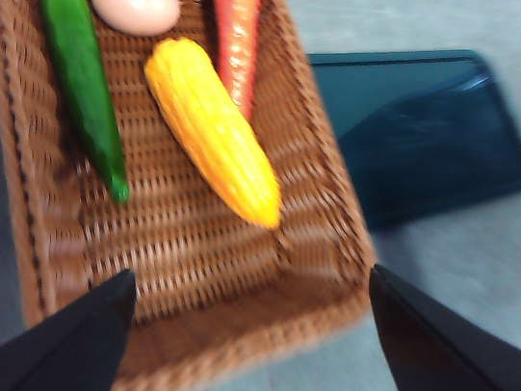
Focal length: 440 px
L/R offset to the corn from the tips, in cm?
3.5 cm left, approximately.

L/R offset to the basket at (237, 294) from the tips, in cm?
1.2 cm left, approximately.

L/R offset to the pinkish egg from the tips, in cm?
8.1 cm left, approximately.

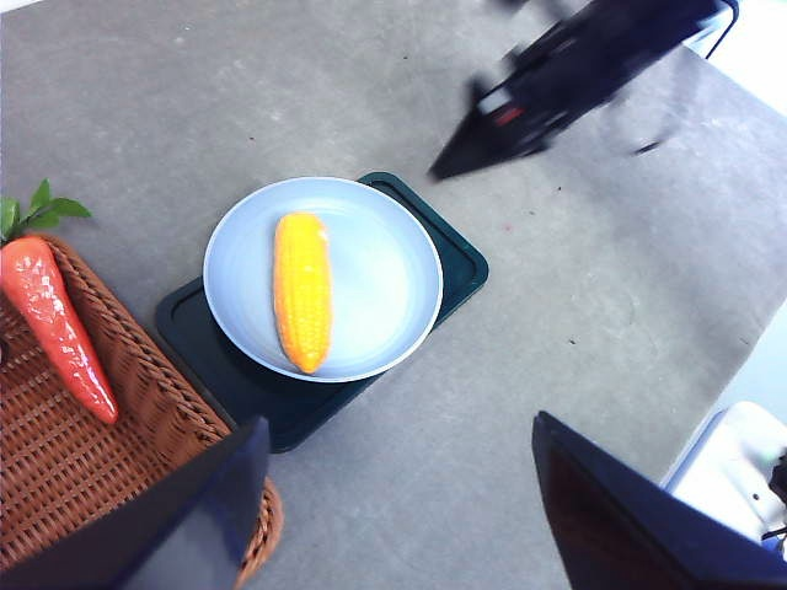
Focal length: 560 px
L/R offset to the corn from the tips, in cm?
8.3 cm left, approximately.

L/R offset to the plate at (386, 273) from the tips, in cm?
1.6 cm left, approximately.

L/R offset to the red-orange carrot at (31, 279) from the tips, in cm?
24.9 cm left, approximately.

